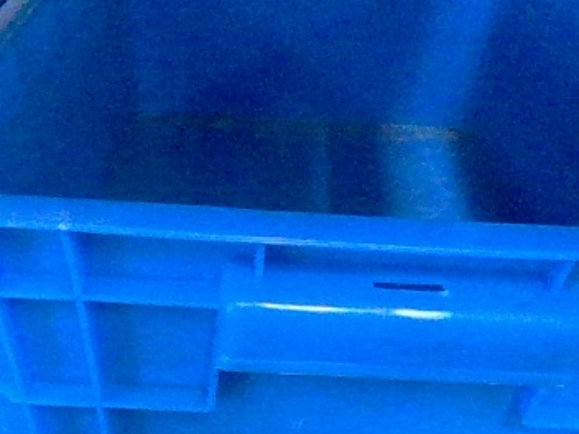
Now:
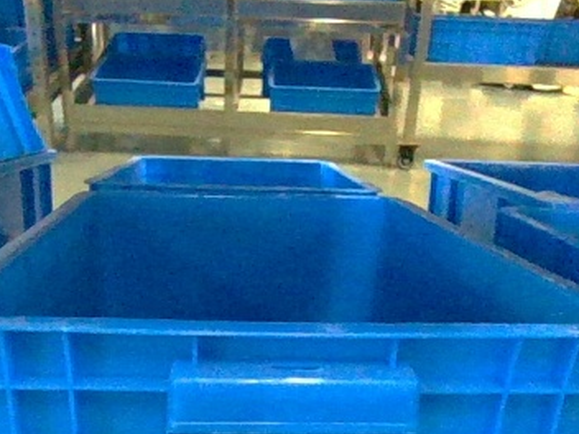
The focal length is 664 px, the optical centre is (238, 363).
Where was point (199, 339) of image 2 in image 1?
[268, 247]
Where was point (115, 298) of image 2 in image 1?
[148, 59]
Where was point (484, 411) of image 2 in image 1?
out of view
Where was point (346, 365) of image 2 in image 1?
[483, 286]
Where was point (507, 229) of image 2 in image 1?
out of view
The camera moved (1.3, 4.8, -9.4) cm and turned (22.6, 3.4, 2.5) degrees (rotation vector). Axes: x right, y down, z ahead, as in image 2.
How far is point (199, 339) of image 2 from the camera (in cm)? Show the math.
In image 1: (268, 247)
Lens distortion: small
With the camera's turn undone = (268, 247) rotated by (-22.6, -3.4, -2.5) degrees = (229, 512)
Shift in y = 512 - 339 = 173 px
Pixels from centre = 512 - 363 = 149 px
Depth = (focal length · move down - pixels from centre · move ahead) / shift = (664 · 4.8 - 149 · (-9.4)) / 173 = (3187.2 - (-1400.6)) / 173 = 4587.8 / 173 = 26.5 cm
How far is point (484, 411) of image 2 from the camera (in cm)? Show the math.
In image 1: out of view, so can't triangulate
Depth ≈ 29.3 cm
